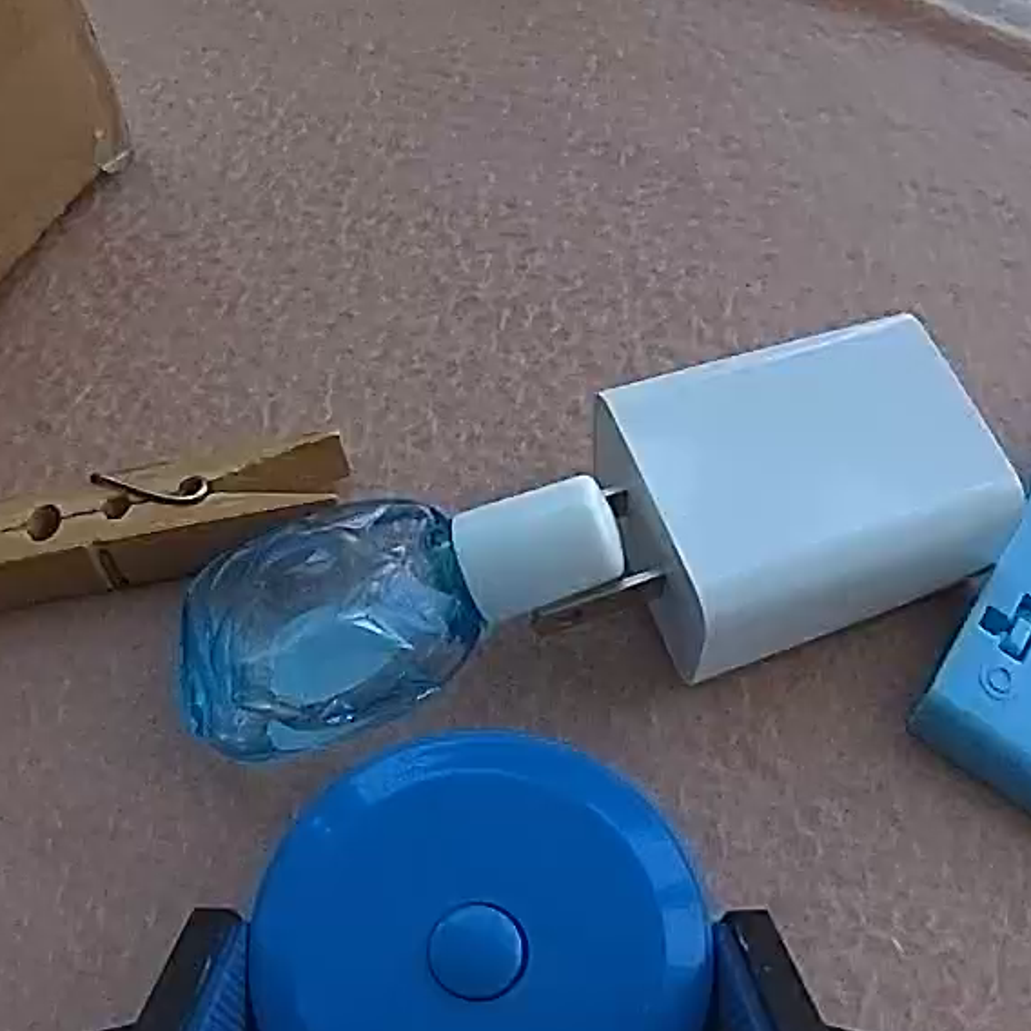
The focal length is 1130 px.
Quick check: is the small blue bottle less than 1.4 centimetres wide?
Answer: No.
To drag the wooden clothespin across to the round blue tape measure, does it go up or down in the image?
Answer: Down.
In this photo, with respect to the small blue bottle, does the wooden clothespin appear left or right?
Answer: Left.
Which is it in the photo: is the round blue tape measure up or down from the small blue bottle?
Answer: Down.
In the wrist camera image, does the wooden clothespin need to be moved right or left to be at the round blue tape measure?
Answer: Right.
